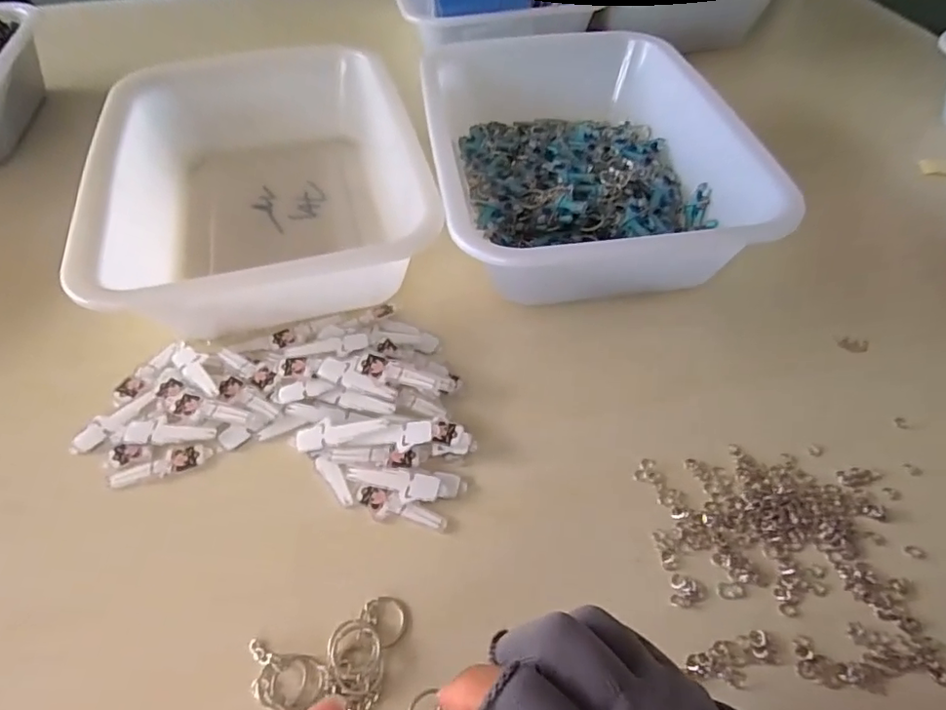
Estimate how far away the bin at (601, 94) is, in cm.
49.6
